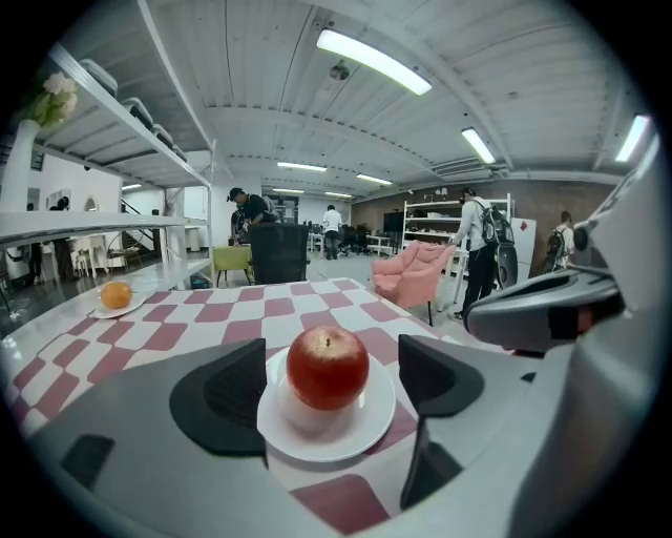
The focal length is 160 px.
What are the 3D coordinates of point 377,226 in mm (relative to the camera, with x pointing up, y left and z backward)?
(1437, -1564, -5731)

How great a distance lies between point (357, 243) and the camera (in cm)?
564.5

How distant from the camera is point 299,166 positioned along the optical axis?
354.3cm

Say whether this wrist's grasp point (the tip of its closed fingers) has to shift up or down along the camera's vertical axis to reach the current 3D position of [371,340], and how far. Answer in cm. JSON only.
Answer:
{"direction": "down", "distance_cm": 7.1}

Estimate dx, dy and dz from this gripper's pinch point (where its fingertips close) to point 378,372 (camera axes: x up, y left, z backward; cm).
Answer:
(-7.8, -4.4, -5.7)

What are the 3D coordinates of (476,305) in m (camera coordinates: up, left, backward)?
(-0.030, -0.103, -0.092)

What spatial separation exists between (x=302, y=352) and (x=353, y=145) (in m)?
4.203

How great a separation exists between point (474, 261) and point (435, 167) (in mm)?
3655

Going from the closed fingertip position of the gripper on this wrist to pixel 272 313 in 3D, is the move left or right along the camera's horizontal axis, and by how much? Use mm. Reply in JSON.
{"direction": "left", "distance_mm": 139}

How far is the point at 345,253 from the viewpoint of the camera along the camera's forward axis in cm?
560.6

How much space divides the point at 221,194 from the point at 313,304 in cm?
528.1

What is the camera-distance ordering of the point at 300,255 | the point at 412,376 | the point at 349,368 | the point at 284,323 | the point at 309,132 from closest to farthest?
the point at 412,376 → the point at 349,368 → the point at 284,323 → the point at 300,255 → the point at 309,132

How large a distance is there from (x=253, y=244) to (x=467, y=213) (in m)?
2.173

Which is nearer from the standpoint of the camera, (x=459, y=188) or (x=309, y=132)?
(x=309, y=132)

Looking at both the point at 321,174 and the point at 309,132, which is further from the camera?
the point at 321,174

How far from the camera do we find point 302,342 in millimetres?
127

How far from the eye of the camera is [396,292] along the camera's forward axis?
1.383 metres

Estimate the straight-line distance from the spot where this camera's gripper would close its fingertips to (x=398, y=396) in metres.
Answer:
0.114

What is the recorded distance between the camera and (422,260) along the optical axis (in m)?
1.740

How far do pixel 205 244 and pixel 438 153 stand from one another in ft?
22.333

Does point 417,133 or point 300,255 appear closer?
point 300,255

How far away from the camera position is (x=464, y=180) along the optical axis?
3.483 metres

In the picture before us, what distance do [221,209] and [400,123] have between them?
4.971 meters

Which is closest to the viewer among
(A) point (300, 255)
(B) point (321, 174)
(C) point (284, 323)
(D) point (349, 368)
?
(D) point (349, 368)

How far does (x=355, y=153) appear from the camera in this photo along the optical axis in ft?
11.853

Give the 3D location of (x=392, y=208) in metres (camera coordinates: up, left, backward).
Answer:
(2.078, -2.086, -5.486)

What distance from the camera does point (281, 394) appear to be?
135mm
